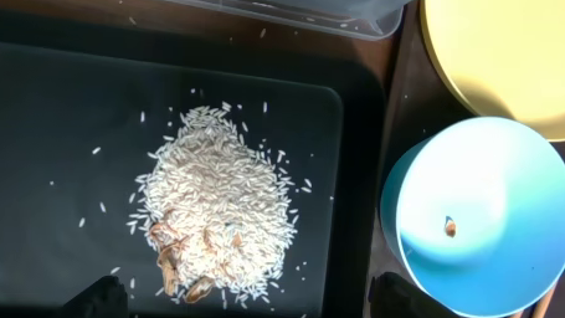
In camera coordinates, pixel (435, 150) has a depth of 0.280m.
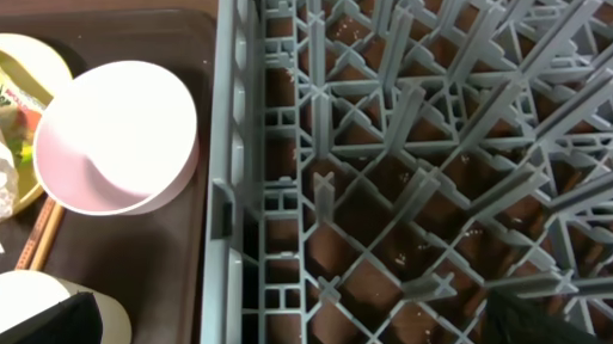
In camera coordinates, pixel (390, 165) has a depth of 0.291m.
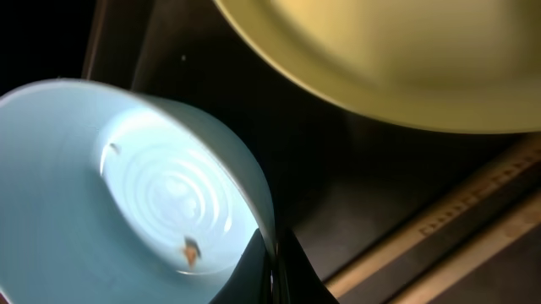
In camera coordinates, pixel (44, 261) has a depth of 0.117m.
